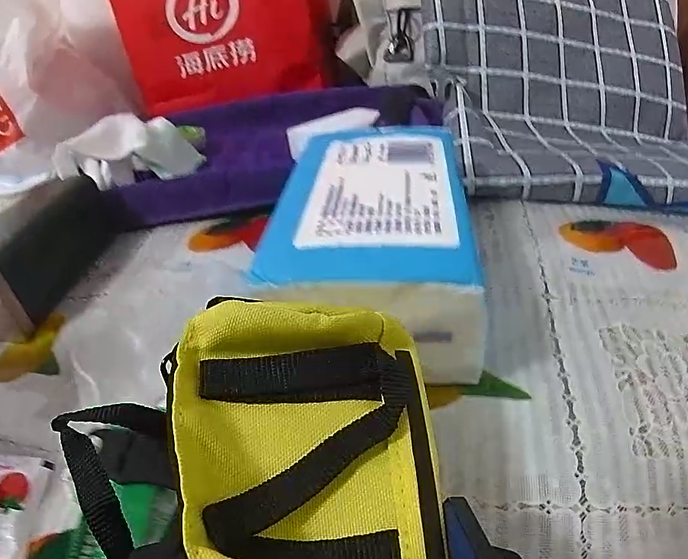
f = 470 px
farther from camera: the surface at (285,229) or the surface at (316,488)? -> Comparing the surface at (285,229) with the surface at (316,488), the object at greater depth is the surface at (285,229).
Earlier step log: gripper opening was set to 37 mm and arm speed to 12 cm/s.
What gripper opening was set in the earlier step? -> The gripper opening was set to 37 mm.
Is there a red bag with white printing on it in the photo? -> Yes, a red bag with white printing stands at the back.
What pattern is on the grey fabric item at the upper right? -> It has a grid pattern of white lines.
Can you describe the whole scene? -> A yellow pouch with black straps is in the foreground, above a table covered with a pale, fruit-patterned cloth. Behind it is a blue and white package with a printed label. Further back are a purple cloth, a red bag, some white plastic and a grey checked fabric item.
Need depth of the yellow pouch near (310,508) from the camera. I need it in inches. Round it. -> From where the picture was taken, the yellow pouch near (310,508) is about 4 in away.
